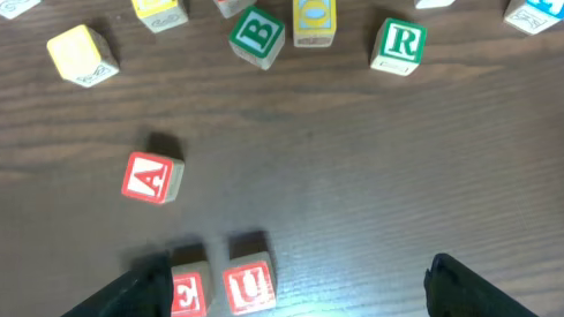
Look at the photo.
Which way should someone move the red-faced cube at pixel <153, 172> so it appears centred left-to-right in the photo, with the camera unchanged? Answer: right
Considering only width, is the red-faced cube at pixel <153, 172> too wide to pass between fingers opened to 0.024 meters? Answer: Yes.
